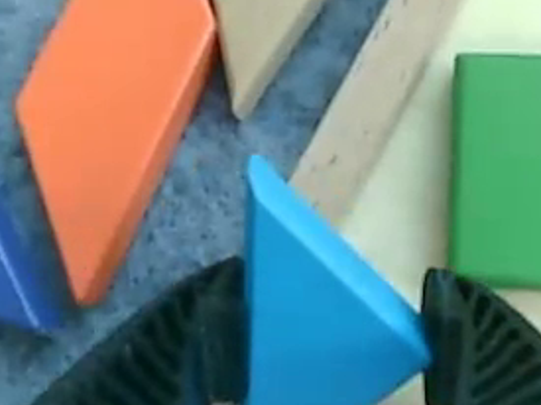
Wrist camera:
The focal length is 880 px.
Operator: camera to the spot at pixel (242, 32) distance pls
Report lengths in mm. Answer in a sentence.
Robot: Judging by eye, the spot at pixel (242, 32) is 140 millimetres from the camera.
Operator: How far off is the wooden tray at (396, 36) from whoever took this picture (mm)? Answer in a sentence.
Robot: Seen from the camera, the wooden tray at (396, 36) lies at a depth of 135 millimetres.
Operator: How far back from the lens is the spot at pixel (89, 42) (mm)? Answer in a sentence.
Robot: From the lens, the spot at pixel (89, 42) is about 145 millimetres away.
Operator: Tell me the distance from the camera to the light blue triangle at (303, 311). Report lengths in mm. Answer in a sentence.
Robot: The depth of the light blue triangle at (303, 311) is 107 millimetres.
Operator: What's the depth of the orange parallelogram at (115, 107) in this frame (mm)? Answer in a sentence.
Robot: From where the picture was taken, the orange parallelogram at (115, 107) is about 143 millimetres away.
